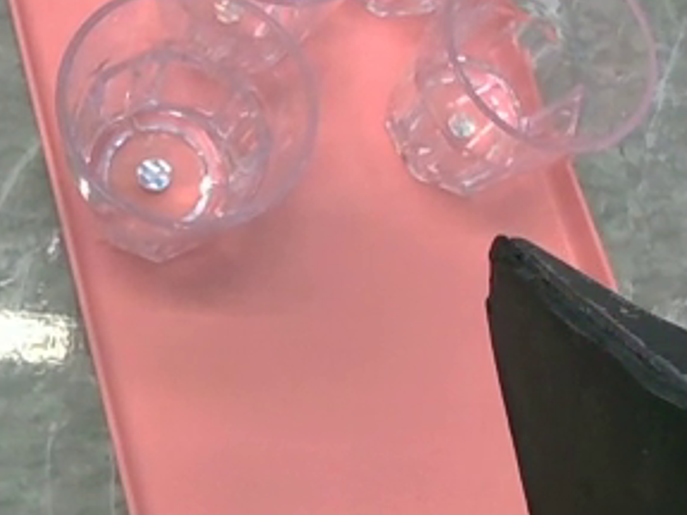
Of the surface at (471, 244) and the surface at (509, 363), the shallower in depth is the surface at (509, 363).
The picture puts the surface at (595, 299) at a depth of 4.6 inches.
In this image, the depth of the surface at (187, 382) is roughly 14.2 inches.
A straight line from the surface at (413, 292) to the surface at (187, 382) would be 4.0 inches long.
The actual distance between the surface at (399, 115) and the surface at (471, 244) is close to 2.5 inches.
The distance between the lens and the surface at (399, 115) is 15.8 inches.
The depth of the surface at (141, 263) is 14.4 inches.
